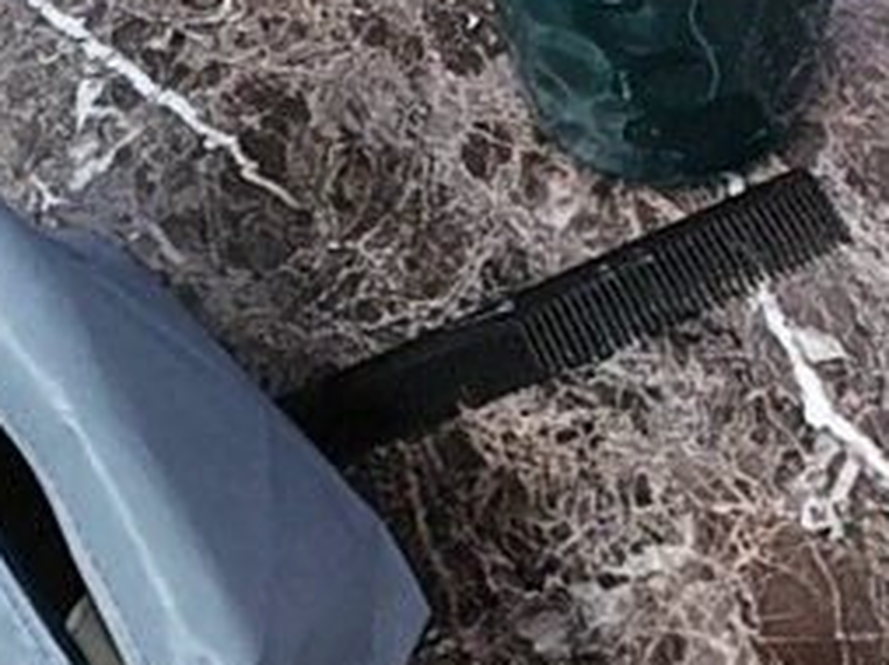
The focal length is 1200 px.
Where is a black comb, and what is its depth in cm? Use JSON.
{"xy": [645, 288], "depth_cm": 28.4}
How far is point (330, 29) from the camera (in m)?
0.34
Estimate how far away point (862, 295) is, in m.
0.27
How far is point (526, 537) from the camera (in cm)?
27.4
